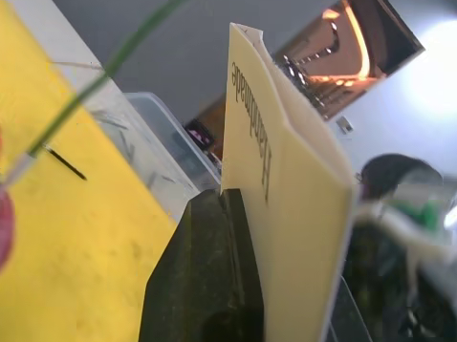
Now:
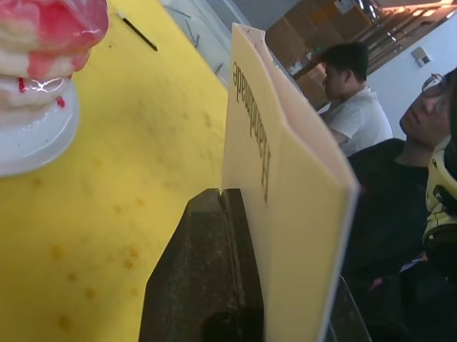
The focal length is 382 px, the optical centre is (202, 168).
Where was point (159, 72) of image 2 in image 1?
[86, 205]
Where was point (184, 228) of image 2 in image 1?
on the gripper
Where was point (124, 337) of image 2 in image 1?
out of view
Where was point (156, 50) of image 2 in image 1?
[84, 179]
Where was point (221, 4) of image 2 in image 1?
[154, 111]
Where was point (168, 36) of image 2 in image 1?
[99, 156]
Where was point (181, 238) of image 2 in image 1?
on the gripper
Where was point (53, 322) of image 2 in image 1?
out of view
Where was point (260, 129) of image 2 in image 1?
on the gripper
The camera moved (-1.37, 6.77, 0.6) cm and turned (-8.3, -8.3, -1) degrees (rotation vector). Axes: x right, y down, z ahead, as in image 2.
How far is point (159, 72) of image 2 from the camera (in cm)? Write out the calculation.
Match in image 1: (86, 205)
Lens distortion: small
Corrected for the turn = (86, 205) rotated by (8.3, 8.3, 1) degrees = (145, 148)
Disparity in y = 148 − 72 = 76 px
Pixels from centre = 148 − 168 = -20 px
Depth = (focal length × move down − pixels from centre × move ahead) ÷ disparity = (382 × 6.77 − (-20) × 0.6) ÷ 76 = (2586.14 − (-12)) ÷ 76 = 2598.14 ÷ 76 = 34.2 cm
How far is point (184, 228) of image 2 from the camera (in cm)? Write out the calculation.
Match in image 1: it moves with the camera, so can't triangulate
Depth ≈ 7.1 cm
